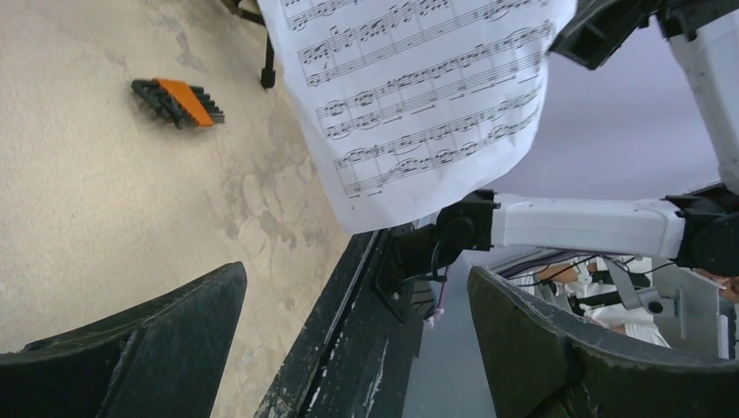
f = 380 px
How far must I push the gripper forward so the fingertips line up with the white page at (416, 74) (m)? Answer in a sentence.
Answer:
The axial distance from the jaws to the white page at (416, 74) is 0.168 meters.
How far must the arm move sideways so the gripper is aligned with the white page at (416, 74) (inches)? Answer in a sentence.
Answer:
The sideways correction needed to align the end effector with the white page at (416, 74) is 1.5 inches right.
